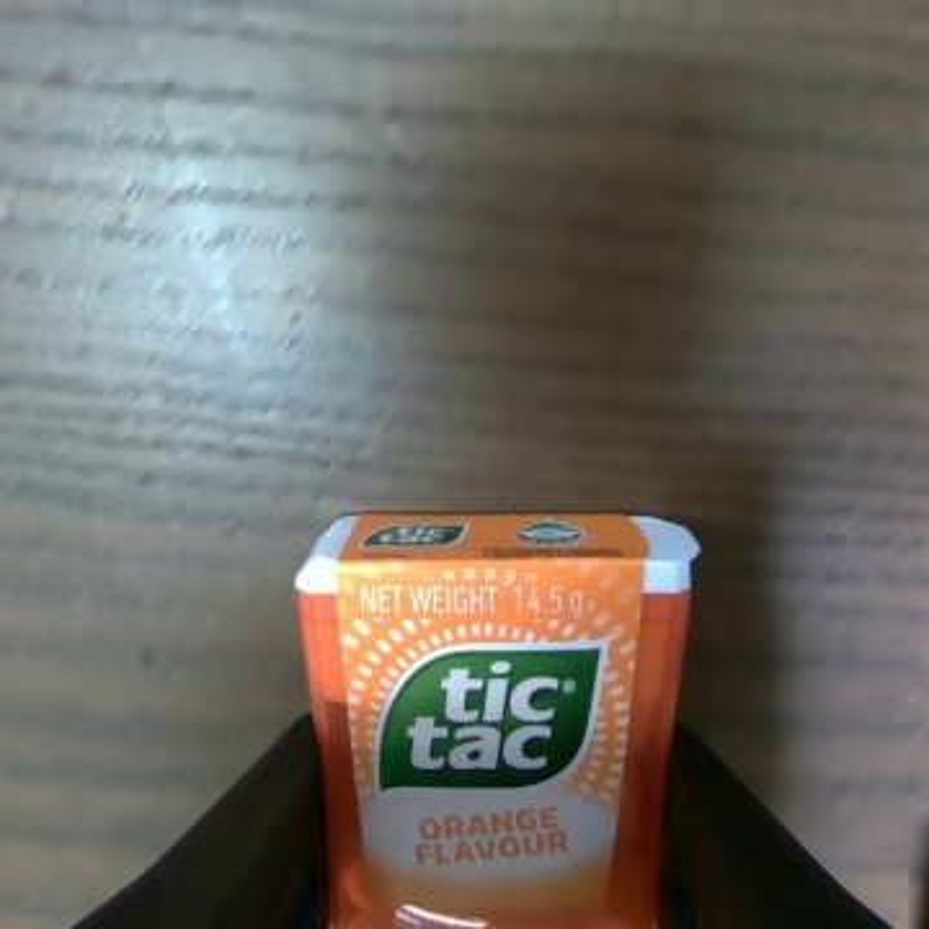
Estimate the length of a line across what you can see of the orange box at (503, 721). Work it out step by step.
True size: about 3.4 cm
Edges: (316, 721), (672, 721)
Size in pixels = 672 - 316 = 356 px
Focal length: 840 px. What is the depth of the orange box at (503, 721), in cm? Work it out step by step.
Distance from the camera = focal length * true size / size in pixels = 840 * 3.4 / 356 = 8.0 cm
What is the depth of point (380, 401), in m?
0.09
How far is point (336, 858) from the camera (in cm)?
8.3
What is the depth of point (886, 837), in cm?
10.4
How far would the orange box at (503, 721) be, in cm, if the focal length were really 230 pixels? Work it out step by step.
Distance from the camera = focal length * true size / size in pixels = 230 * 3.4 / 356 = 2.2 cm
